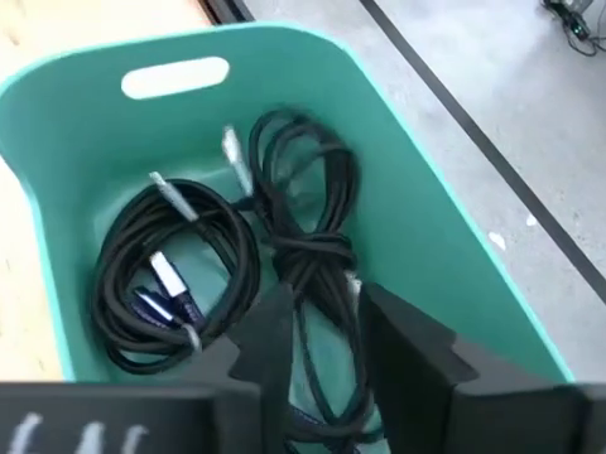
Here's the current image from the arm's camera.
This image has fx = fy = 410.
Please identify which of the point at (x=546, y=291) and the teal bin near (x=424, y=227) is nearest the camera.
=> teal bin near (x=424, y=227)
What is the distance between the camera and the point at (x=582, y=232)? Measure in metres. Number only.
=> 1.361
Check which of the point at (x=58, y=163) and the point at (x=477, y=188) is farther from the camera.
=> point at (x=477, y=188)
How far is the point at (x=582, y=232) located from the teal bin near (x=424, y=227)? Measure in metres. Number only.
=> 1.473
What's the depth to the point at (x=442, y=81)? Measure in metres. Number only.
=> 1.551
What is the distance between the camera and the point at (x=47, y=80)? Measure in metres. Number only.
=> 0.143
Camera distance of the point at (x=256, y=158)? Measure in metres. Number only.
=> 0.188
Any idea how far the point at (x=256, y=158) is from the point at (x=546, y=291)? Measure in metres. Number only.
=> 1.283
